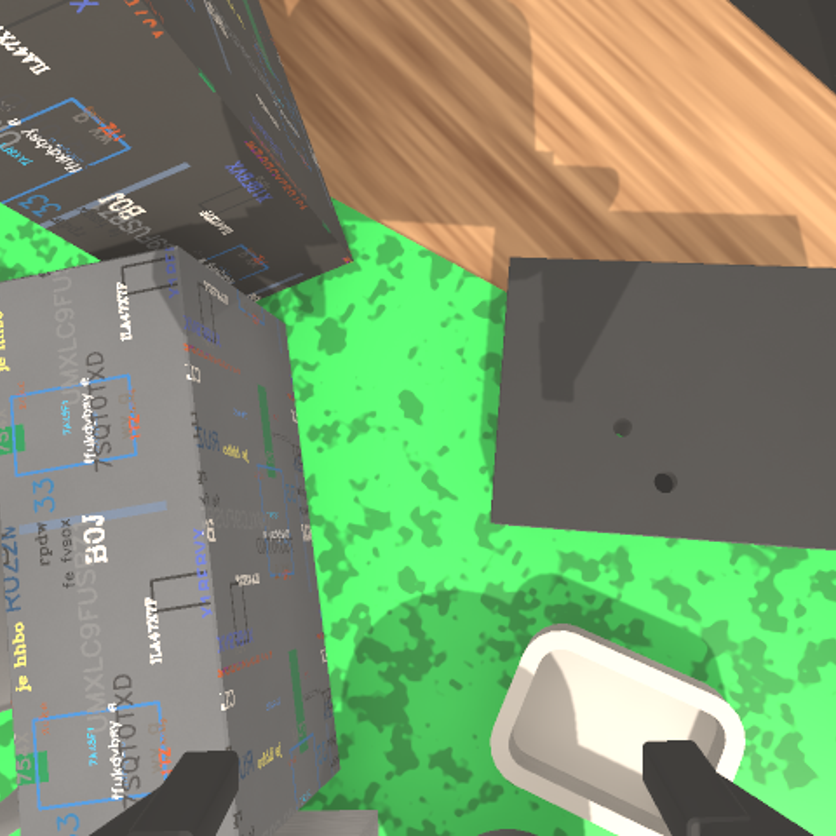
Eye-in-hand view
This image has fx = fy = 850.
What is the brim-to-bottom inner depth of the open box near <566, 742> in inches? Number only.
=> 0.7
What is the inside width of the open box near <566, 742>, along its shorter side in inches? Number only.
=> 1.6
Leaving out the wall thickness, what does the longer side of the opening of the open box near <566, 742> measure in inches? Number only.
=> 2.4
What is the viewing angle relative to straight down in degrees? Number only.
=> 14
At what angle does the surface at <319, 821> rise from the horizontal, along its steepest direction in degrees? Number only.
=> 90
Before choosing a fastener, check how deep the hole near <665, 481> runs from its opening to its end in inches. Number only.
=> 0.5
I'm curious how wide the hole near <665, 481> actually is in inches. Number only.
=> 0.3
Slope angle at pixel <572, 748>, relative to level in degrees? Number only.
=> 0
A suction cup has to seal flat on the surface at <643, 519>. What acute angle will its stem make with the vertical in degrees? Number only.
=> 0
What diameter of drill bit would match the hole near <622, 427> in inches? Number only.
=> 0.2
